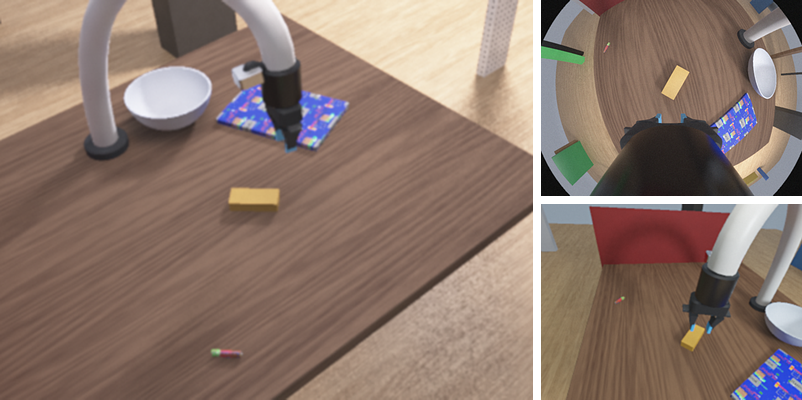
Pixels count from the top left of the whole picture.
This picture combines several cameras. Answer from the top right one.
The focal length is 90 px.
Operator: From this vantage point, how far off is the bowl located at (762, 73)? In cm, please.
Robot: 21.6 cm
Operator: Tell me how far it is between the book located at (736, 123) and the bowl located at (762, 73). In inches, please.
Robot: 9.8 in
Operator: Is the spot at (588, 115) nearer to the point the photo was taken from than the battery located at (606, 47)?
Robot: no
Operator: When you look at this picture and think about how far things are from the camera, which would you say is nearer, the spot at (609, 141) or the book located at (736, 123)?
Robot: the book located at (736, 123)
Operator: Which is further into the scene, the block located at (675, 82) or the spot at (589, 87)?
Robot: the spot at (589, 87)
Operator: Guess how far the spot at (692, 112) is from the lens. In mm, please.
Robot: 259 mm
